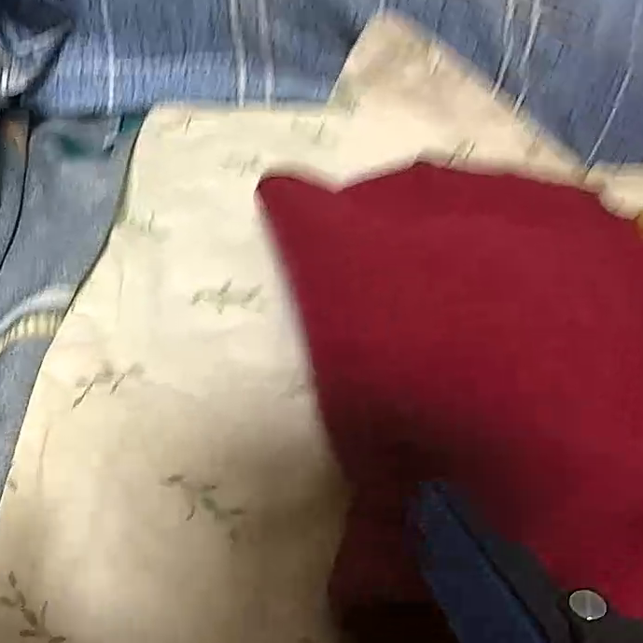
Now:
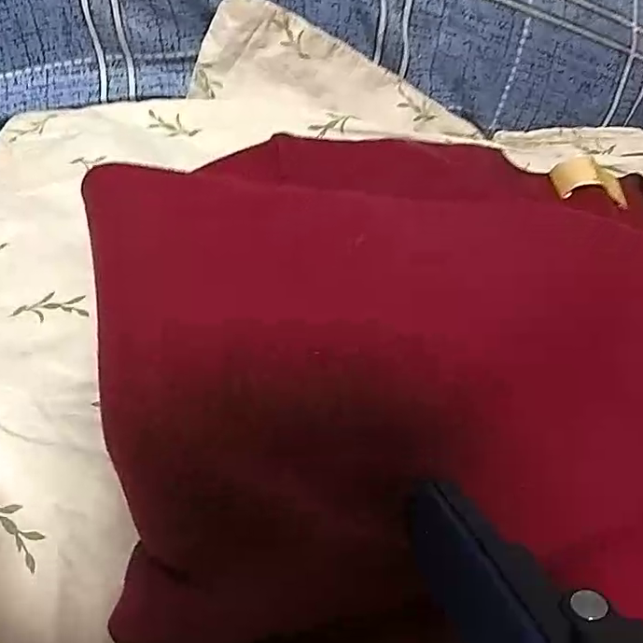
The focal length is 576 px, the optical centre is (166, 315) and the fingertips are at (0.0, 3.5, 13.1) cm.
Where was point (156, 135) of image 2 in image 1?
[300, 144]
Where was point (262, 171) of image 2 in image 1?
[409, 190]
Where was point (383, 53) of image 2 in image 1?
[502, 87]
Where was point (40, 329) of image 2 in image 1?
[220, 317]
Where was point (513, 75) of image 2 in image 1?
[612, 115]
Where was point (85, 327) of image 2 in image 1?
[265, 317]
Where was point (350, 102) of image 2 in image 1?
[473, 130]
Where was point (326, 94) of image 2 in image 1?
[452, 122]
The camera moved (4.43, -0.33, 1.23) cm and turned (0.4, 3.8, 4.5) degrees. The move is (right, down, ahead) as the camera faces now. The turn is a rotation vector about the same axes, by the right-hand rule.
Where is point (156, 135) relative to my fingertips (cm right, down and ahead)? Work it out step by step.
Match in image 1: (300, 144)
Lens distortion: too large to triangulate
Depth by eye ≈ 24.5 cm
Right of the camera ≈ -0.4 cm
Down from the camera ≈ -7.9 cm
From the fingertips = (right, down, depth) - fingertips = (-0.4, -7.9, 24.5) - (0.0, 3.5, 13.1) = (-0.4, -11.4, 11.4) cm
Between the fingers? no
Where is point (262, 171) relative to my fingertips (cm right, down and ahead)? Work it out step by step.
Match in image 1: (409, 190)
Lens distortion: too large to triangulate
Depth by eye ≈ 19.7 cm
Right of the camera ≈ 3.4 cm
Down from the camera ≈ -5.1 cm
From the fingertips = (right, down, depth) - fingertips = (3.4, -5.1, 19.7) - (0.0, 3.5, 13.1) = (3.4, -8.6, 6.6) cm
Between the fingers? no
